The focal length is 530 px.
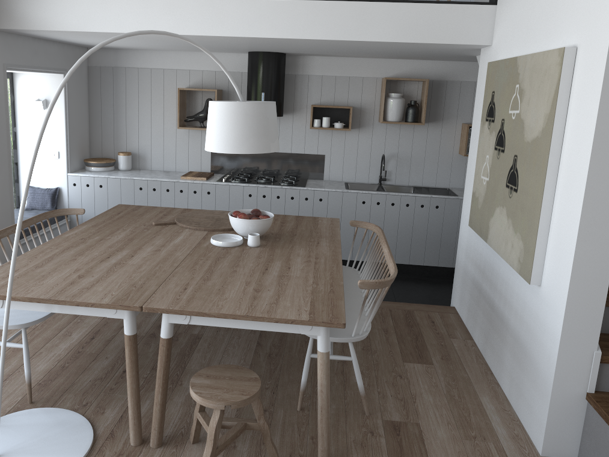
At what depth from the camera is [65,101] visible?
559cm

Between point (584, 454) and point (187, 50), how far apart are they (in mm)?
5146

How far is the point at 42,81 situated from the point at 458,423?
5.18 m

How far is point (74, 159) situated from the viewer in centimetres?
589

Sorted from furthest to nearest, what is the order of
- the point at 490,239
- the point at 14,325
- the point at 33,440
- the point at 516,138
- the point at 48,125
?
the point at 48,125 > the point at 490,239 > the point at 516,138 > the point at 14,325 > the point at 33,440

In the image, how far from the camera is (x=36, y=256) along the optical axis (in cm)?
302

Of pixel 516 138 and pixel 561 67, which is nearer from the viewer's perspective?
pixel 561 67

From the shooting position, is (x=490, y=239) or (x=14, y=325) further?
(x=490, y=239)

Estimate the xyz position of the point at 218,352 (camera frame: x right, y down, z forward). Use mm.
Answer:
(-580, 839, 3617)

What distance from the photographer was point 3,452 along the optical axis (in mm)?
2506

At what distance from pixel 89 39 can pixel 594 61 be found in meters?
4.23

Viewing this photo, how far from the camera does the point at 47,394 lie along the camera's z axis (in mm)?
3011

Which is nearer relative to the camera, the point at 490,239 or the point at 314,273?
the point at 314,273

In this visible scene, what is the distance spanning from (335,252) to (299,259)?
0.30 metres

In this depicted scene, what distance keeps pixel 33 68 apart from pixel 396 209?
153 inches

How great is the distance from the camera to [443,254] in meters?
5.78

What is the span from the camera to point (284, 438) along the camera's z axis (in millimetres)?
2798

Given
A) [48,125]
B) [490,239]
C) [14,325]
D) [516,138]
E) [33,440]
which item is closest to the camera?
[33,440]

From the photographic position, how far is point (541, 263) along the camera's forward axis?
113 inches

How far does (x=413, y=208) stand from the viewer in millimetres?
5678

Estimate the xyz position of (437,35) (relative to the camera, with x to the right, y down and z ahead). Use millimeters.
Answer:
(1000, -1456, 3990)

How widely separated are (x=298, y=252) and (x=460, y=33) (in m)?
2.09

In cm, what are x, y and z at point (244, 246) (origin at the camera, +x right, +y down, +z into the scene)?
(-39, 11, 346)
